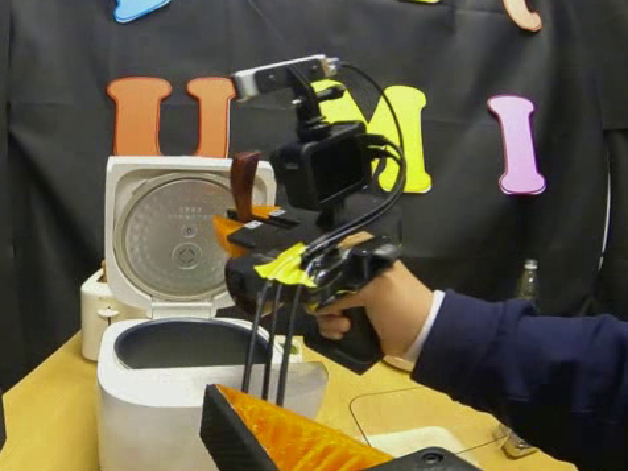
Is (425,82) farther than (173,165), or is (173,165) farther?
(425,82)

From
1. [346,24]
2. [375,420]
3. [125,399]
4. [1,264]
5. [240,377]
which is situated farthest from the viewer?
[346,24]

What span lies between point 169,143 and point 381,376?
27.84 inches

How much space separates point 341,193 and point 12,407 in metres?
0.535

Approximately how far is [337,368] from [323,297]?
18.38 inches

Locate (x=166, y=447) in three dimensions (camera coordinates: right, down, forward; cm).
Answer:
(-10.5, 21.3, 31.2)

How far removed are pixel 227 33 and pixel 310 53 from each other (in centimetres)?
20.9

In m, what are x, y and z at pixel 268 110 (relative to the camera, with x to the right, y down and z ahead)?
(-0.091, -0.324, 0.938)

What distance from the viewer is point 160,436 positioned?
0.306m

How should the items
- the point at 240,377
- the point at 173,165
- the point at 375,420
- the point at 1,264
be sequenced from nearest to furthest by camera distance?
1. the point at 240,377
2. the point at 173,165
3. the point at 375,420
4. the point at 1,264

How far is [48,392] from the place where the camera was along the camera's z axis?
1.641 feet

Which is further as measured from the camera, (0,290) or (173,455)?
(0,290)

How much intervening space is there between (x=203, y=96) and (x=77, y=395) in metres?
0.752

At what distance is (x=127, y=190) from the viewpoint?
1.630ft

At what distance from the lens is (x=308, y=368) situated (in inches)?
15.79

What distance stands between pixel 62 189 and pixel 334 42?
78.1cm

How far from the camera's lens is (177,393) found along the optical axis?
316 mm

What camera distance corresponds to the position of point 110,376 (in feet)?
1.045

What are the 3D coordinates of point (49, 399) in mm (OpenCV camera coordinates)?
(-353, 286, 483)

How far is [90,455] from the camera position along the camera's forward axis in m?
0.391

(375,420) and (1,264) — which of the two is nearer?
(375,420)

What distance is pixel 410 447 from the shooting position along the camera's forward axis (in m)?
0.518

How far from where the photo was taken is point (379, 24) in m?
0.978
